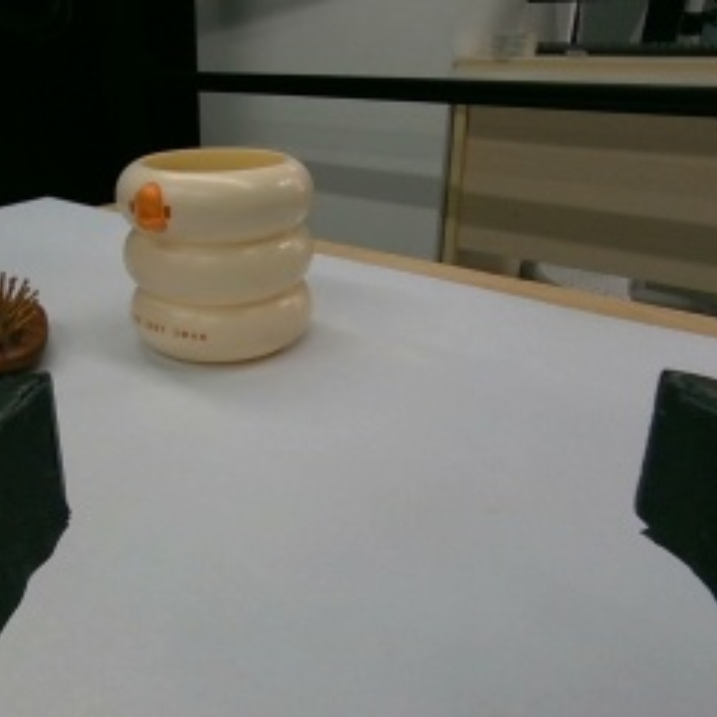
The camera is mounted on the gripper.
(1) Work out how far the cup is from the camera's viewpoint.
Solution: Around 321 mm.
(2) Set the gripper width for the cup: how wide is it?
Solution: 99 mm or so.
